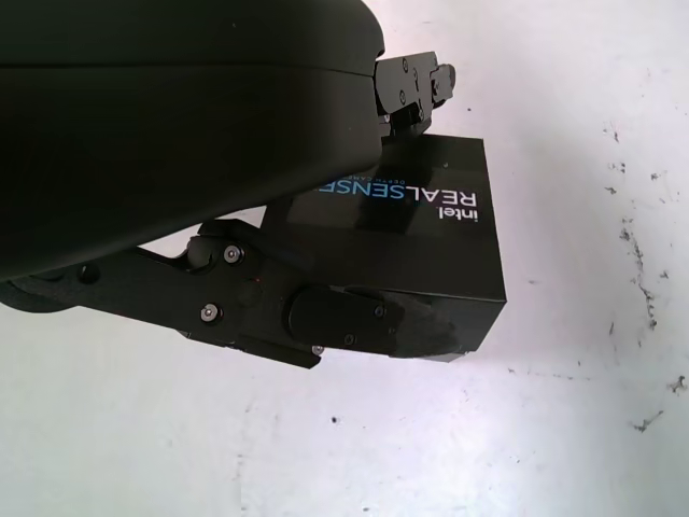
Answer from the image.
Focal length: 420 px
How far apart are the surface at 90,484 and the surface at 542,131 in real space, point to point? roughly 12 inches
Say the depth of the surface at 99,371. roughly 8 inches
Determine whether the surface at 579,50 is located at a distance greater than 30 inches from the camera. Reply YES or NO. NO
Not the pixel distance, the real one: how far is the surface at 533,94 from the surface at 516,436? roughly 8 inches
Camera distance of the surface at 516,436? roughly 8 inches
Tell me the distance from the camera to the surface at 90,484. roughly 8 inches
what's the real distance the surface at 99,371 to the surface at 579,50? roughly 14 inches
